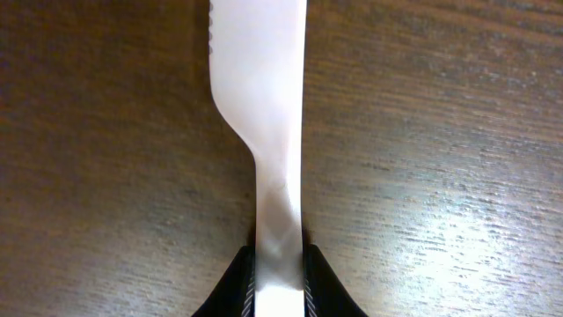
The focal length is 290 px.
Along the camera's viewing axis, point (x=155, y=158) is 85 millimeters out.
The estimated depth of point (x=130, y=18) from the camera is 70 millimeters.
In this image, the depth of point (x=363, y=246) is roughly 98 millimeters.
